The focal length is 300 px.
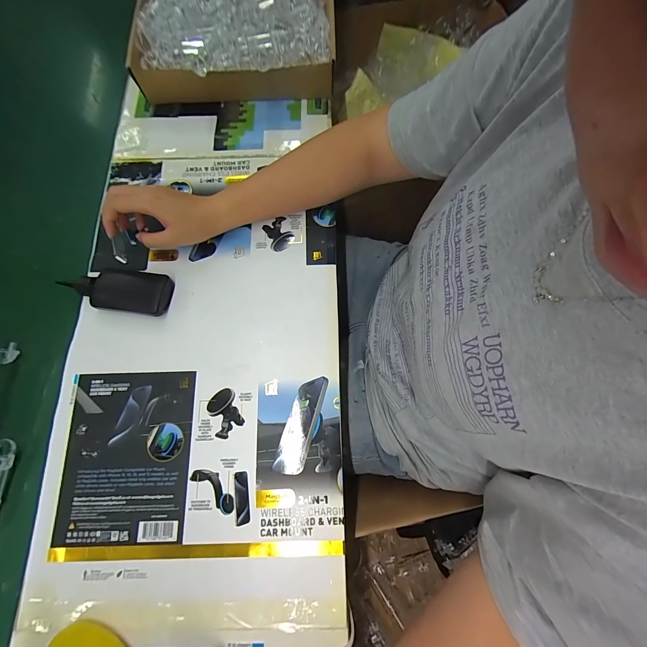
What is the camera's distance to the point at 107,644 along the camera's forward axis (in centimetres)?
29.5

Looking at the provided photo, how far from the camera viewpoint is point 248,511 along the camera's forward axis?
0.330 meters

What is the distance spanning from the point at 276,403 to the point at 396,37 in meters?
0.873

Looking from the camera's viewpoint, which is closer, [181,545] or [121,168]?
[181,545]

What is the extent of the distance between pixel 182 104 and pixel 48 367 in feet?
1.481

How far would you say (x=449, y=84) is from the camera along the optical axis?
28.5 cm

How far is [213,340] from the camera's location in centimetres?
38.5

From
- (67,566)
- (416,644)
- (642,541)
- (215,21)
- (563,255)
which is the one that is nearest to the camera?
(642,541)

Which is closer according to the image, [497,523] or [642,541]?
[642,541]

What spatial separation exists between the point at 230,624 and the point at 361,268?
1.672ft

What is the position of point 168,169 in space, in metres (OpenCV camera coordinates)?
(-0.235, -0.234, 0.456)

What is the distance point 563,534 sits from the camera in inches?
8.87

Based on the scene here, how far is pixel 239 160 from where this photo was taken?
1.495 ft

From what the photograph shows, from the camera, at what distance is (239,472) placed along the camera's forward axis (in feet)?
1.115

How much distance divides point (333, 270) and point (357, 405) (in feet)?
0.670

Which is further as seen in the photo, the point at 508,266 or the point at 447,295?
the point at 447,295

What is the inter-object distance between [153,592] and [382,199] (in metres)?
0.696

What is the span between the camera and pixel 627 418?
0.539 ft

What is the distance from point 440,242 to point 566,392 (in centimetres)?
17.7

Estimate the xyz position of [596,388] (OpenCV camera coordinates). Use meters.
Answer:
(0.162, 0.039, 0.179)

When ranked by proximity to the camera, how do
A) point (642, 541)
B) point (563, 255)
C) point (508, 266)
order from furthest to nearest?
1. point (508, 266)
2. point (563, 255)
3. point (642, 541)

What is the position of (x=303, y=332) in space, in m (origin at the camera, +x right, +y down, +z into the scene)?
(-0.025, 0.011, 0.388)

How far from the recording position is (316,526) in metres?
0.325
